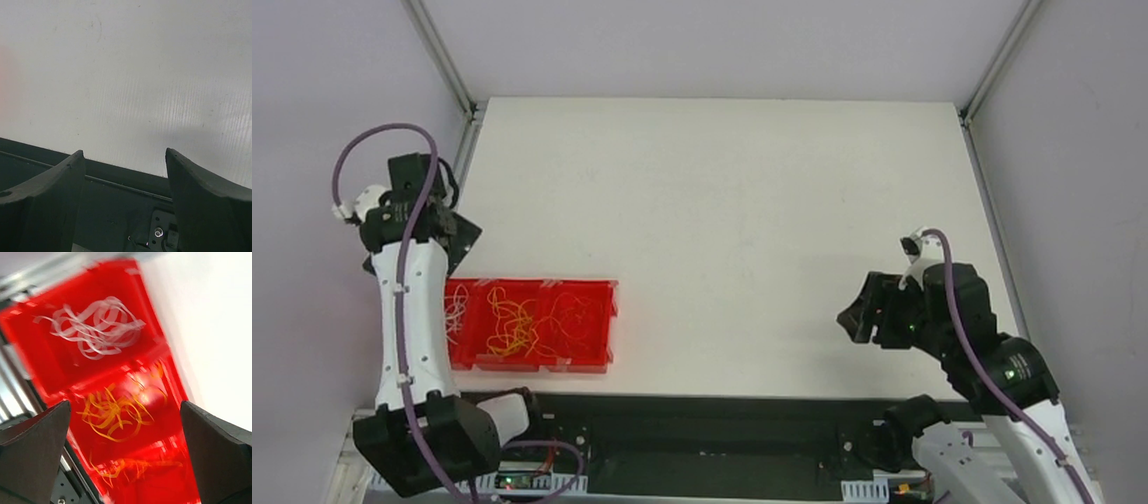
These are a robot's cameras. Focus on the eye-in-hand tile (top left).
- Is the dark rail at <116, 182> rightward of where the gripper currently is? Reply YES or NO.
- NO
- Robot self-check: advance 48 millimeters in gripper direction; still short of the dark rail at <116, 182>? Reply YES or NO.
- YES
